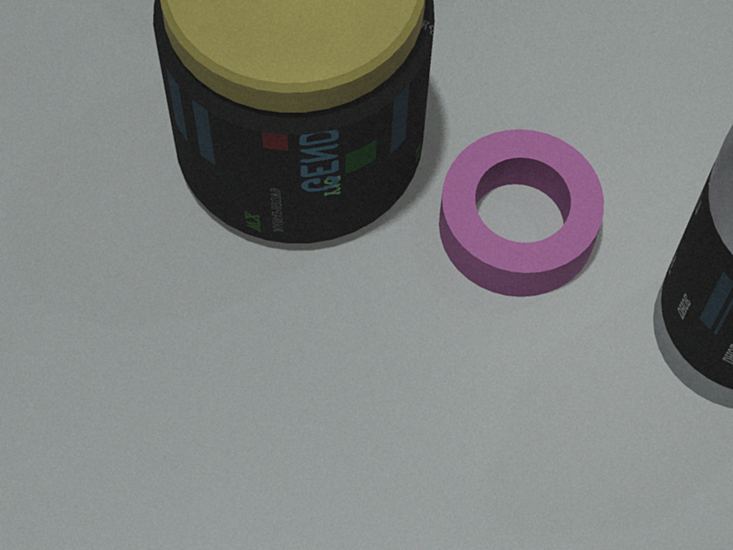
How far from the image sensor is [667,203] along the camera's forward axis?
0.557 m

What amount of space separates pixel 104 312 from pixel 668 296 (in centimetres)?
18.5

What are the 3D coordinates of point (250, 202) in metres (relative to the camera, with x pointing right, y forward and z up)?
(-0.037, 0.519, 0.023)

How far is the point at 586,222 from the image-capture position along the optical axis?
532 millimetres

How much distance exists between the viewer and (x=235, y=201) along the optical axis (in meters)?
0.524

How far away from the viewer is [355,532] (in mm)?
505

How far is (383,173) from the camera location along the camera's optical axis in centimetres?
51.9

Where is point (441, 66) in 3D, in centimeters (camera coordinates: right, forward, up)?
(2.7, 57.9, 7.5)

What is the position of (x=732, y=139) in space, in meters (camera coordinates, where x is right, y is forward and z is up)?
(0.101, 0.444, 0.038)

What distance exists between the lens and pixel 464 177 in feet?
1.765

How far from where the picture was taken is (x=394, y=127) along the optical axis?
0.498 meters

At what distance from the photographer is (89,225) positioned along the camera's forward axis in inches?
21.62

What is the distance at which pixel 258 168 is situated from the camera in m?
0.497

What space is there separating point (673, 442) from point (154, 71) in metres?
0.224

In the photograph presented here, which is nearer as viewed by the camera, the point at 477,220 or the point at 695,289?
the point at 695,289

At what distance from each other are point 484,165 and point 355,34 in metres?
0.091

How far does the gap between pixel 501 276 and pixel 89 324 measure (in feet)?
0.451

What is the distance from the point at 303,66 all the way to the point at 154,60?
131 millimetres

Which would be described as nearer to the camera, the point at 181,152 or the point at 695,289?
the point at 695,289

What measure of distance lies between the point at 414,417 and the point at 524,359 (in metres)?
0.042

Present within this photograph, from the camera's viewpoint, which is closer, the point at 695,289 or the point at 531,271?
the point at 695,289
